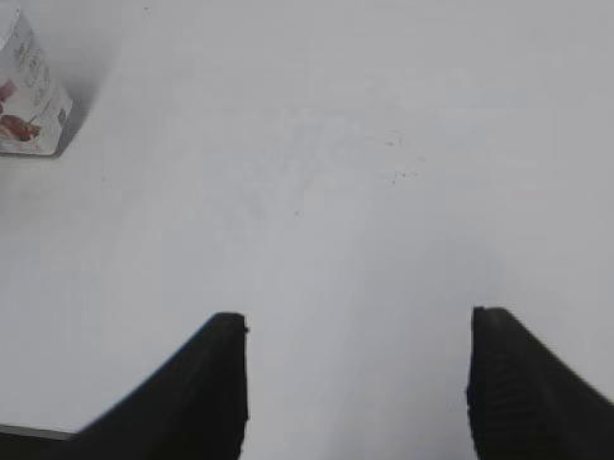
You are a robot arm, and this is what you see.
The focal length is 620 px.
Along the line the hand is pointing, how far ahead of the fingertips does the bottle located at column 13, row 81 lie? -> The bottle located at column 13, row 81 lies ahead of the gripper tips, along the gripper axis, by 29.4 centimetres.
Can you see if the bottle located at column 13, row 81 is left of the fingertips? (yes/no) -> yes
